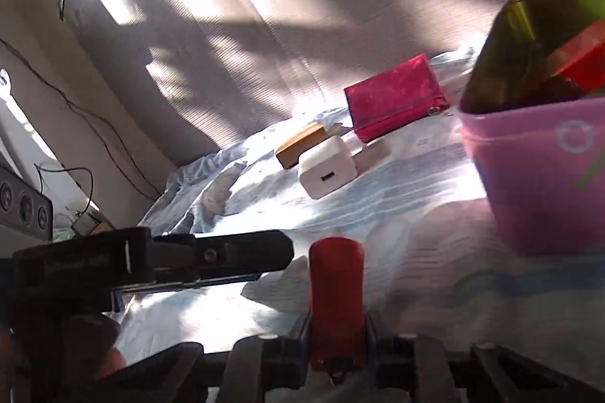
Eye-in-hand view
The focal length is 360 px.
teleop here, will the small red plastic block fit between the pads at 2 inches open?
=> Yep.
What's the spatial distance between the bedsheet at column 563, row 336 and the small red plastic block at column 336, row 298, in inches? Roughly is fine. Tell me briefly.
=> Just about 3 inches.
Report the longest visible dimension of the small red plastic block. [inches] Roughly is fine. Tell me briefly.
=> 2 inches.
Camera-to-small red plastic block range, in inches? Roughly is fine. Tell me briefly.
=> Estimated at 5 inches.
